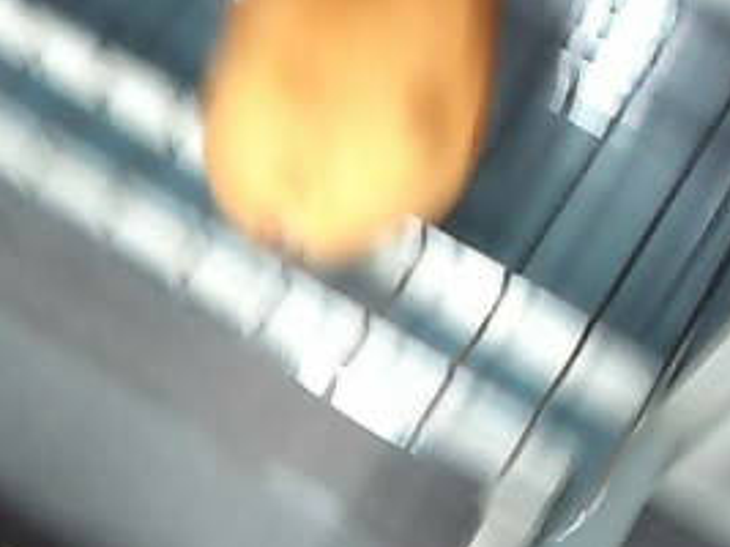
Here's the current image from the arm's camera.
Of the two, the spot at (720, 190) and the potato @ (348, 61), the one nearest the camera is the potato @ (348, 61).
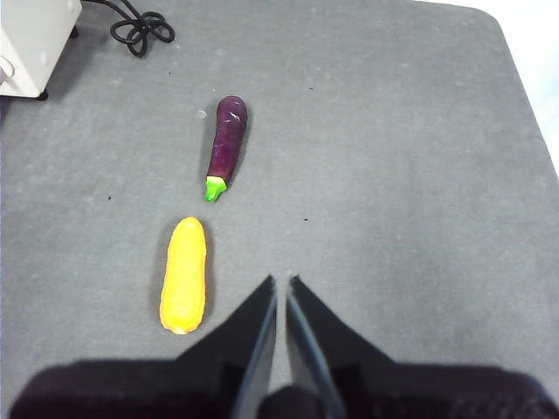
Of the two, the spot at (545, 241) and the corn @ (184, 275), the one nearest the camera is the corn @ (184, 275).
